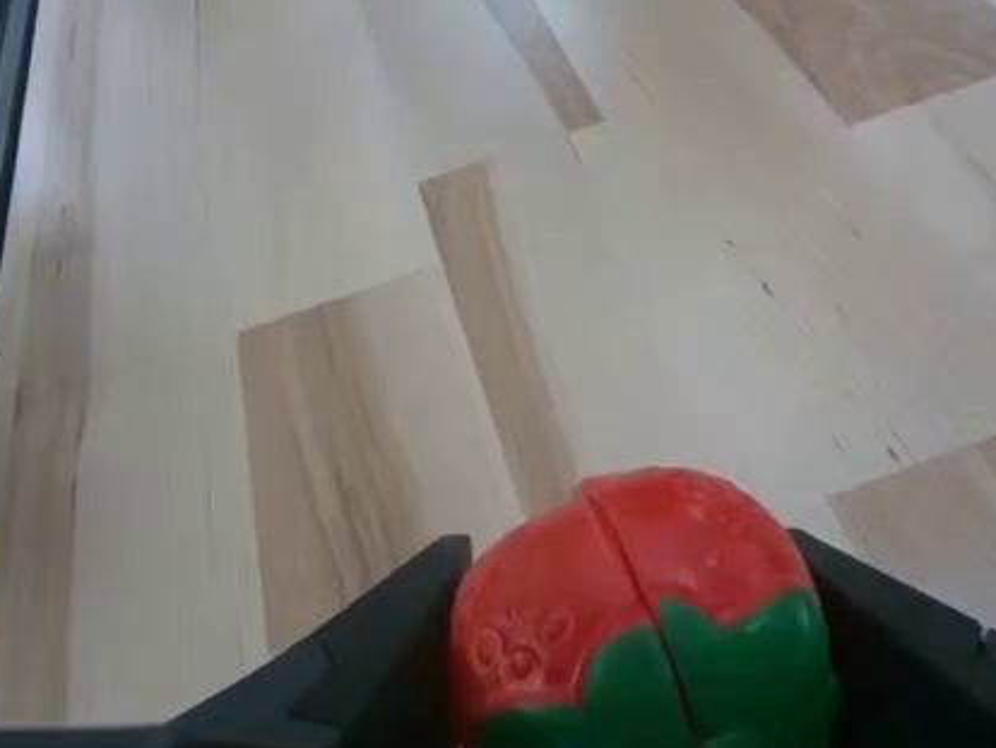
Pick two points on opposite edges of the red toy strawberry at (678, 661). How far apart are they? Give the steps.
Real size ≈ 3.9 cm
Opposite edges: (453, 661), (828, 661)
Apparent size = 828 - 453 = 375 px
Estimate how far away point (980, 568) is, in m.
0.109
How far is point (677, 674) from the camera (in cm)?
7.3
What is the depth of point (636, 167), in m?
0.161
